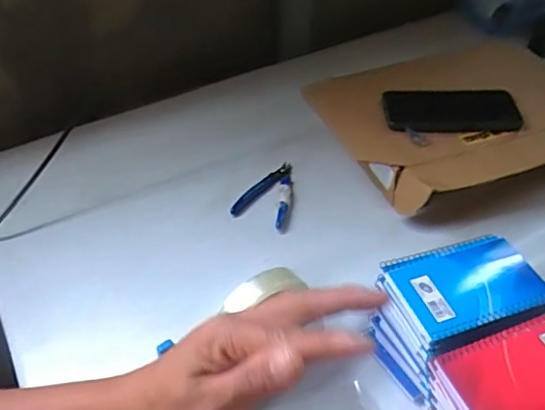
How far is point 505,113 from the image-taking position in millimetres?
726

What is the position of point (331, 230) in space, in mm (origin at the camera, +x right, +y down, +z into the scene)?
(74, 33, 672)

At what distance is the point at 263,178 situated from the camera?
718 mm

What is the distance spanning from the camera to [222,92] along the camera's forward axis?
870 mm

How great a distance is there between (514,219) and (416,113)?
0.182 m

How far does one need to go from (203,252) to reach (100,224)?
0.137 meters

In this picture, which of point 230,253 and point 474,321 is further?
point 230,253

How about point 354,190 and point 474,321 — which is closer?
point 474,321

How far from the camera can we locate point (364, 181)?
70.1 cm

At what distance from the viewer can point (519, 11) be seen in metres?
0.985

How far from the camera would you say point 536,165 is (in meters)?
0.658

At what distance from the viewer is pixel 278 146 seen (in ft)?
2.506

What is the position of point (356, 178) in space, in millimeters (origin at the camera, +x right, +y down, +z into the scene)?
(108, -33, 707)

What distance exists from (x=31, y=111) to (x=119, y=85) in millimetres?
214

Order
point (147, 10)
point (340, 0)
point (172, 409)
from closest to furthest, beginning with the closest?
point (172, 409), point (147, 10), point (340, 0)

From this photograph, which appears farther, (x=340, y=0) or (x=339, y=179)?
(x=340, y=0)

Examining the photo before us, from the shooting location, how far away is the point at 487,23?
3.298 ft

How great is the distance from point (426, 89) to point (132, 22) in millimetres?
513

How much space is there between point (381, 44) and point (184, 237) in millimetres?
552

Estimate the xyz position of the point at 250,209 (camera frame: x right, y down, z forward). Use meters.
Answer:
(-0.028, 0.007, 0.687)

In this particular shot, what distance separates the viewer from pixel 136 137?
0.774 m

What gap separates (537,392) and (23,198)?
59.8 cm

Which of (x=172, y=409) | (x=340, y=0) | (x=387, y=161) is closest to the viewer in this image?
(x=172, y=409)
